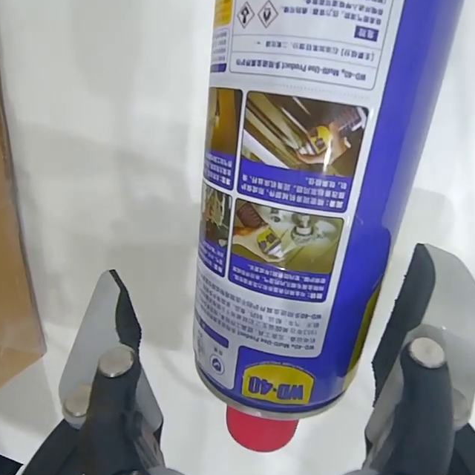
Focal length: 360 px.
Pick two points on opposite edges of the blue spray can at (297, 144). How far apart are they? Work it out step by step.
Physical size ≈ 5.8 cm
Edge pixels: (205, 136), (419, 156)
Size in pixels = √((419 - 205)² + (156 - 136)²) = 215 px
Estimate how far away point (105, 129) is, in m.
0.174
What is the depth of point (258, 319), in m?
0.107
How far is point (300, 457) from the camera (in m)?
0.212
